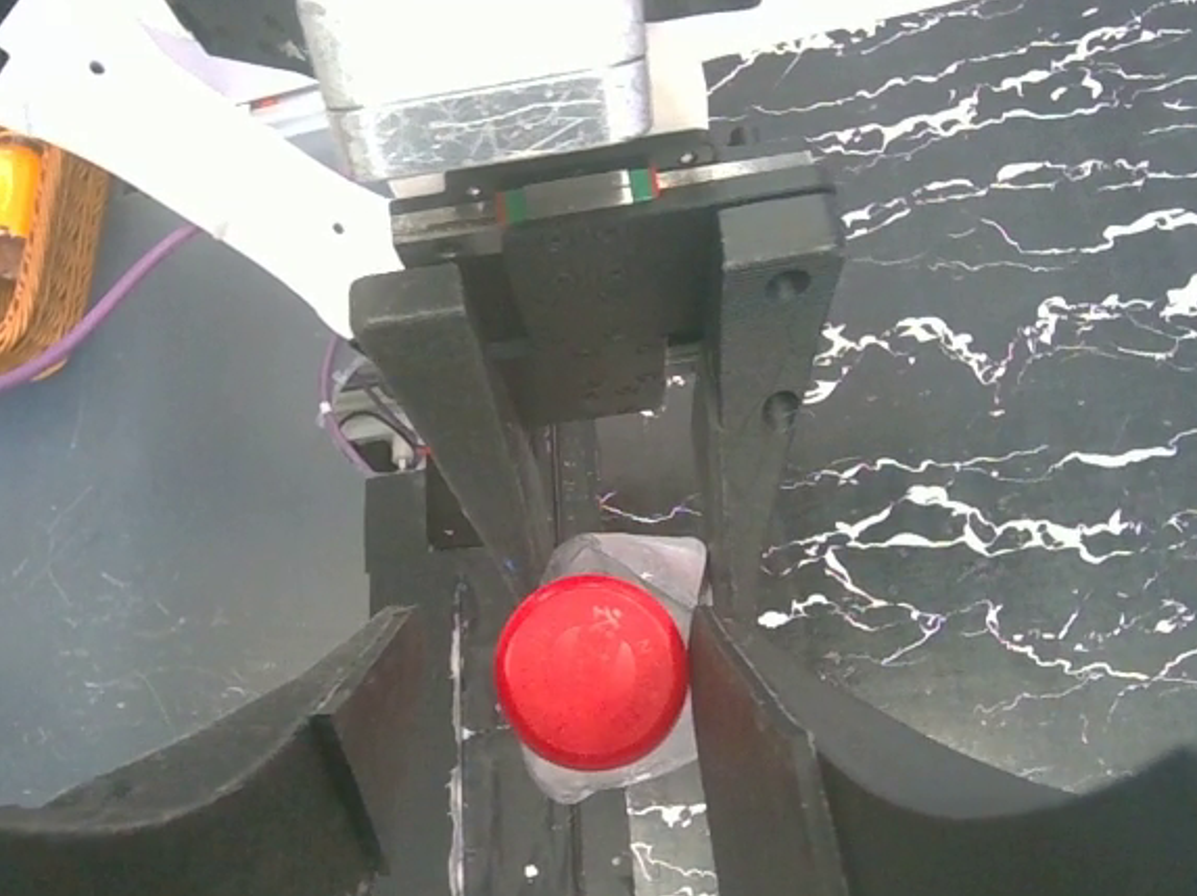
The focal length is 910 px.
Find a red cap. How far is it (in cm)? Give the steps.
Pixel: (592, 650)
Edges: (591, 575), (591, 769)
Size in the image = 769 - 575 = 194 px
Physical size ≈ 3.0 cm
Depth = focal length · physical size / size in the image = 910 · 3.0 / 194 = 14.1 cm
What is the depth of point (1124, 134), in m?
0.55
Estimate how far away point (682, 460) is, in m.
0.55
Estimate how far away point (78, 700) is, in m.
0.58
